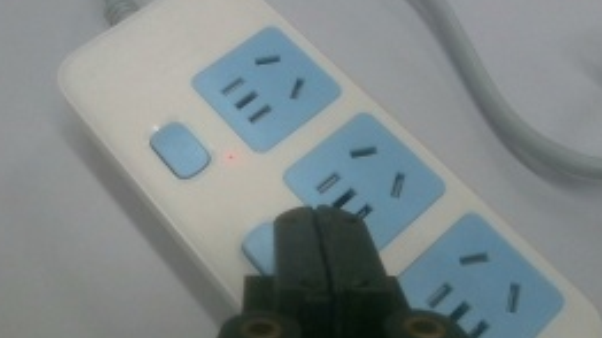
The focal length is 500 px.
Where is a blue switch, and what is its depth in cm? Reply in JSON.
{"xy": [180, 150], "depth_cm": 14.3}
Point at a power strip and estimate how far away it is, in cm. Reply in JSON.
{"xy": [240, 127], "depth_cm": 14.6}
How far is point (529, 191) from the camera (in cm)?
17.2
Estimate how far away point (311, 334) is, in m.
0.081
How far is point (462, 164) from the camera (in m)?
0.175
